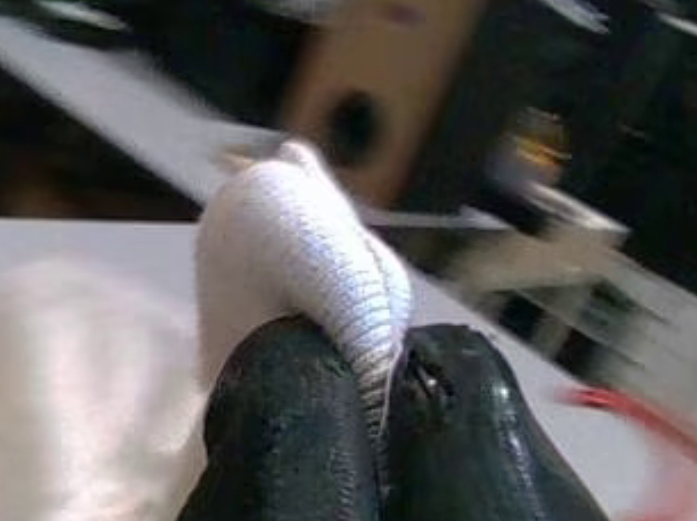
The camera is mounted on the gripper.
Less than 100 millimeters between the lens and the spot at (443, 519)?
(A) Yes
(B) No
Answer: (A)
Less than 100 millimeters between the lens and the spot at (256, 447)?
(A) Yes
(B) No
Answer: (A)
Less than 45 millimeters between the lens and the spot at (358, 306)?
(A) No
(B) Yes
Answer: (A)
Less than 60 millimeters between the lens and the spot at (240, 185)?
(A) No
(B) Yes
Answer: (A)
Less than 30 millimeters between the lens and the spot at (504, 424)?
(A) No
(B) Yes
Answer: (A)
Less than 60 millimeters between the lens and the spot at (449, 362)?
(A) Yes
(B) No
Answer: (B)
